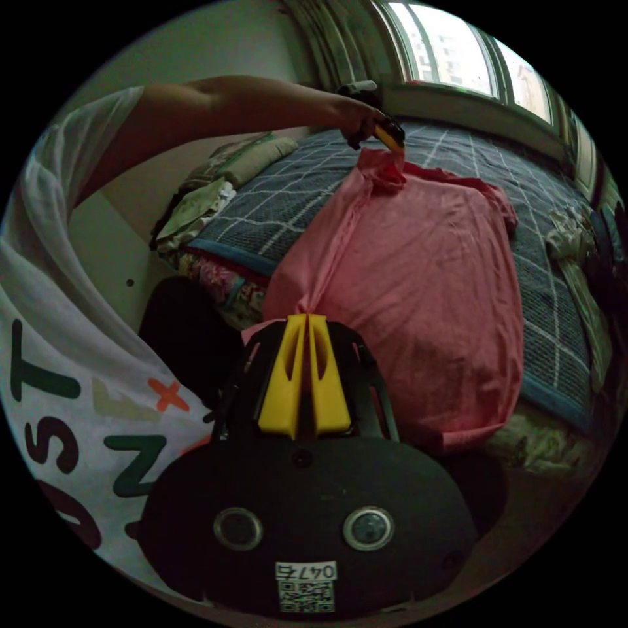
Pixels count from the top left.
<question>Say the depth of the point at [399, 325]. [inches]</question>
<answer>about 8.2 inches</answer>
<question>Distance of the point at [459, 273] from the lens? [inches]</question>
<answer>about 8.5 inches</answer>
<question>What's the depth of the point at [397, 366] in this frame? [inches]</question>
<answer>about 7.7 inches</answer>
